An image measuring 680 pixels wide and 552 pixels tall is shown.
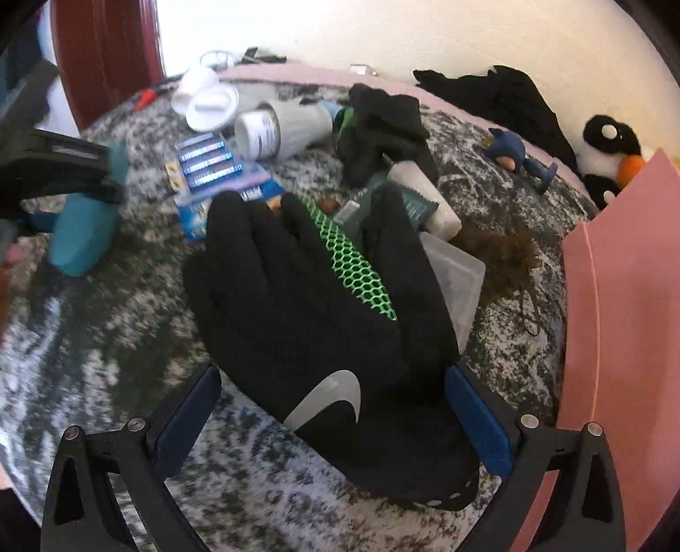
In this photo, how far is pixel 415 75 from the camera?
1.429ft

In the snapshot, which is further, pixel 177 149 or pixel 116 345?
pixel 177 149

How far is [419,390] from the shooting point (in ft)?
0.33

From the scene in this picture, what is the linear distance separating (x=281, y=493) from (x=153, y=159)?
317 millimetres

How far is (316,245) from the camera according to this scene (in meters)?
0.12

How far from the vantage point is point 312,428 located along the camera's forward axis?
0.09m

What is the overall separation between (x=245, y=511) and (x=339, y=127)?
1.103 ft

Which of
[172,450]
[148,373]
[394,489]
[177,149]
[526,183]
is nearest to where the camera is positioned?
[172,450]

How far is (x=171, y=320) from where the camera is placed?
0.452 feet

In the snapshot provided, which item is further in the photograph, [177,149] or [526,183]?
[526,183]

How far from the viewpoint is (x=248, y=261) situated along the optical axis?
0.12m

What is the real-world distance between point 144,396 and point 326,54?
2.308ft

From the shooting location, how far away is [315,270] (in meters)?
0.12

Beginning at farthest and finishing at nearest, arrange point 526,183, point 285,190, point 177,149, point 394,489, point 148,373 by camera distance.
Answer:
point 526,183, point 177,149, point 285,190, point 148,373, point 394,489

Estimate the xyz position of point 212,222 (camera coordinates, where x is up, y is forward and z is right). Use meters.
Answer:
(0.029, 0.134, -0.069)

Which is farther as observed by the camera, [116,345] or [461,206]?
[461,206]

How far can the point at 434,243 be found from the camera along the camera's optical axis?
0.533 ft

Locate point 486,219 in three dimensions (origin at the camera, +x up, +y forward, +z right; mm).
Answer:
(53, 220, 135)

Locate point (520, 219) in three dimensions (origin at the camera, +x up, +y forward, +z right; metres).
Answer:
(0.060, 0.231, 0.187)

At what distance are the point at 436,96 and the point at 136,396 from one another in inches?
23.20

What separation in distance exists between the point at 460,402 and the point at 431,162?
220 mm

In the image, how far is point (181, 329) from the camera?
0.447 feet

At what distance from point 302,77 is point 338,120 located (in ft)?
0.70
